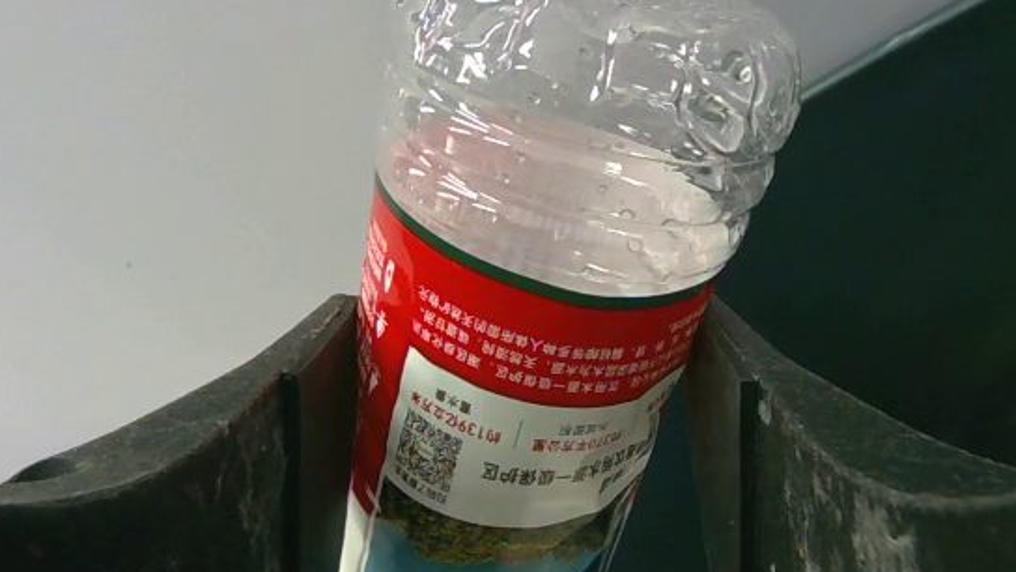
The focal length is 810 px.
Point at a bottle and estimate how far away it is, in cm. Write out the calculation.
Location: (596, 85)
Opposite edges: (361, 282), (701, 319)
Size in pixels = sqrt((701 - 361)^2 + (319 - 282)^2) = 342 px
Actual size ≈ 5.1 cm
Depth = focal length * actual size / size in pixels = 810 * 5.1 / 342 = 12.1 cm
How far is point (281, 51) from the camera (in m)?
0.417
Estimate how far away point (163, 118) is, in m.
0.461
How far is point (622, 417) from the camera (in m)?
0.119
